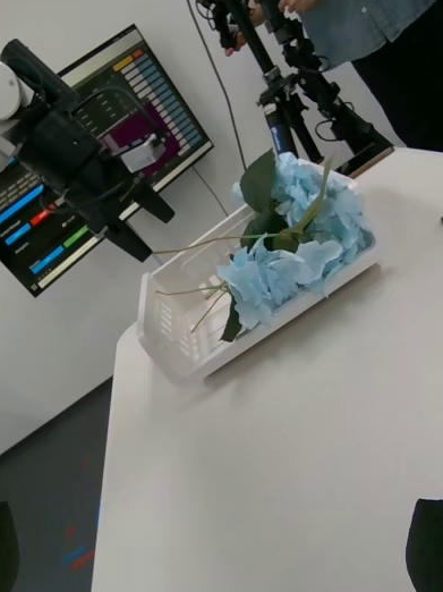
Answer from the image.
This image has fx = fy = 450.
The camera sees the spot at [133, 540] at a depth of 50.8 cm.
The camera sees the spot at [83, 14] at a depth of 191.7 cm.
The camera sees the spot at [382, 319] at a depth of 54.0 cm.
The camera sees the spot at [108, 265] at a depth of 240.5 cm.
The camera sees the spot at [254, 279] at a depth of 57.1 cm.
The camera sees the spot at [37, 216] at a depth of 182.9 cm.
